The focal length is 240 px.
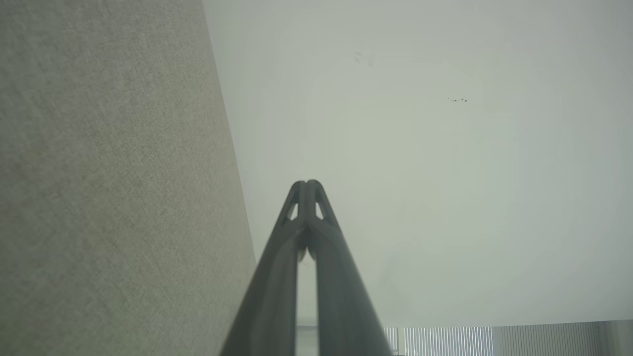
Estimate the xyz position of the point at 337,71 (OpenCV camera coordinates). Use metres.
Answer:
(0.051, -0.216, 0.545)

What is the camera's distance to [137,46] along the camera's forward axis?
0.188 metres

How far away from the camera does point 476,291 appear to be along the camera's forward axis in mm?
895

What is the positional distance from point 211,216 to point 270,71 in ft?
1.181

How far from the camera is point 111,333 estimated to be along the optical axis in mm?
162

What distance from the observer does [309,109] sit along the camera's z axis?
594 mm

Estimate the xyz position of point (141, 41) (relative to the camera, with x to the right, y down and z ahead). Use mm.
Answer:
(-140, -102, 192)

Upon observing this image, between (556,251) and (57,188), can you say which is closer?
(57,188)

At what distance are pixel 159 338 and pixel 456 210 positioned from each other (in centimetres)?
81.8

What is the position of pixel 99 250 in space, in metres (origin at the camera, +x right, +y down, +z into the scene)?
(-0.141, 0.055, 0.154)

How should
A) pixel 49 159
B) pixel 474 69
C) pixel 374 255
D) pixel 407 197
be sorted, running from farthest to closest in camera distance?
1. pixel 374 255
2. pixel 407 197
3. pixel 474 69
4. pixel 49 159

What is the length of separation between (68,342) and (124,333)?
0.155 feet

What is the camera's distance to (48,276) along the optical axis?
0.122m

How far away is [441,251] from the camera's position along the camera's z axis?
860mm

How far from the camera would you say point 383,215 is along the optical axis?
2.605 feet

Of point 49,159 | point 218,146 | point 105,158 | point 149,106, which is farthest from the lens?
point 218,146

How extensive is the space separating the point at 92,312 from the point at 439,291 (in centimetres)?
105.1

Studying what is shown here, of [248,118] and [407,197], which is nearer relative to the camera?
[248,118]

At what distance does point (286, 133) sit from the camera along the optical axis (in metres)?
0.631

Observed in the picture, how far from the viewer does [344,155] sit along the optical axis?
670 millimetres

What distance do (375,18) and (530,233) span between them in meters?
0.891

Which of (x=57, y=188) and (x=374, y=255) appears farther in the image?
(x=374, y=255)

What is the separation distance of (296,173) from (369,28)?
0.399m
